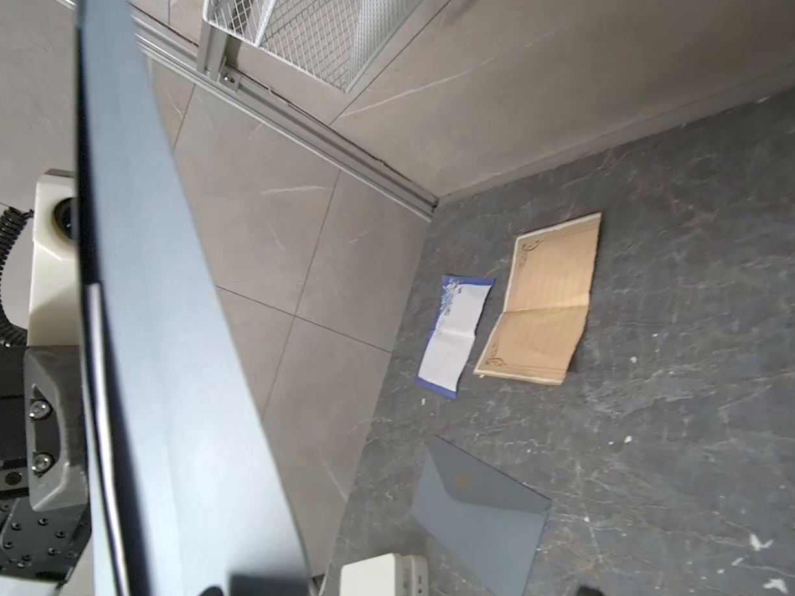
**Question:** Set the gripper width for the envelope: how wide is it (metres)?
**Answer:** 0.112 m

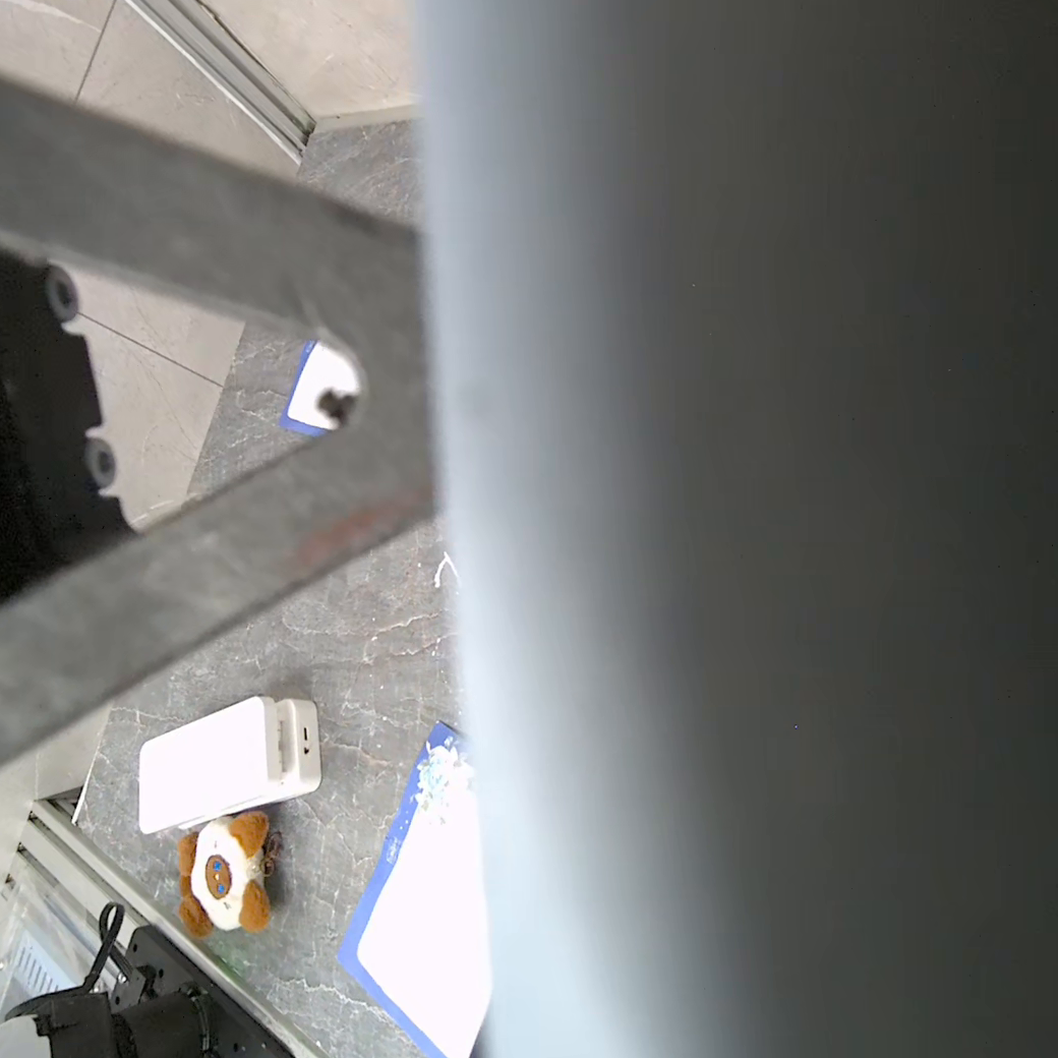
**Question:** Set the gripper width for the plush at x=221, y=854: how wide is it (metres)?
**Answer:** 0.066 m

